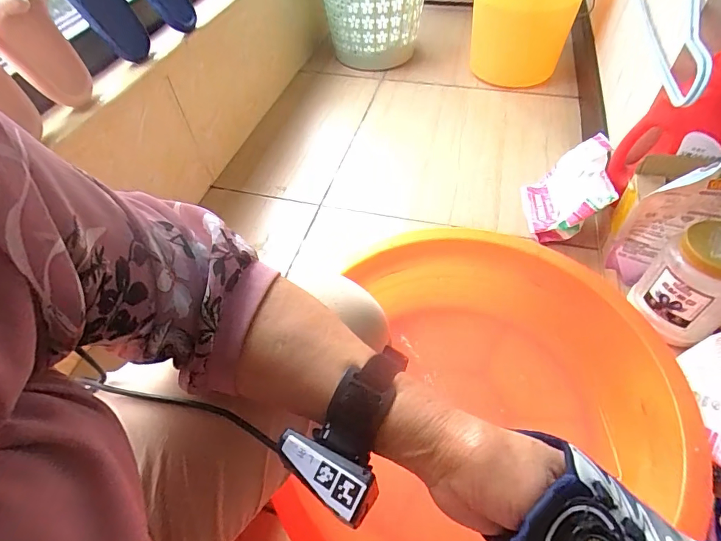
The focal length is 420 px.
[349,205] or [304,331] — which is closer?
[304,331]

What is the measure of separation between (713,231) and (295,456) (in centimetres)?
62.3

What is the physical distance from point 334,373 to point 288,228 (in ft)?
2.62

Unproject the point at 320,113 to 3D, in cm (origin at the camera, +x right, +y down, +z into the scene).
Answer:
(-13.6, -52.9, 141.2)

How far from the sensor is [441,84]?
1316 millimetres

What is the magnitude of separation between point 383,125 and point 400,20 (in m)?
0.38

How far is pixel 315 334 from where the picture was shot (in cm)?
28.8

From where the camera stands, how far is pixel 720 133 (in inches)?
25.74

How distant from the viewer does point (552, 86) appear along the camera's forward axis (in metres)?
1.31

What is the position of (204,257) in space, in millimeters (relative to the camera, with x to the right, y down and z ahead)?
(-110, -9, 295)

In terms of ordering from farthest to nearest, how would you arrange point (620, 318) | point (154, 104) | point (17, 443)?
point (154, 104)
point (620, 318)
point (17, 443)

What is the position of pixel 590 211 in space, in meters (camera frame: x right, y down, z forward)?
(0.418, -0.107, 0.749)

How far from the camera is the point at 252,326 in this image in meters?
0.29

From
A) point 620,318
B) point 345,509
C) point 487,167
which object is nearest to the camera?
point 345,509

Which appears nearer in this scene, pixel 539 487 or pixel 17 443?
pixel 17 443

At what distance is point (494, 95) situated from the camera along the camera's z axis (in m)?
1.21

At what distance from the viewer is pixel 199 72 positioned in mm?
938

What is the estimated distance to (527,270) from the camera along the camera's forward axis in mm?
685

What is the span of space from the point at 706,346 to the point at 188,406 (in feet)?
2.08

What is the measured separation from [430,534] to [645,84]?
86.7 centimetres

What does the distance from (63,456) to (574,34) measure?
153.5 cm

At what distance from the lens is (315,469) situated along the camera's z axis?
26.5 cm

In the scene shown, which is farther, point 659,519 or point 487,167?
point 487,167
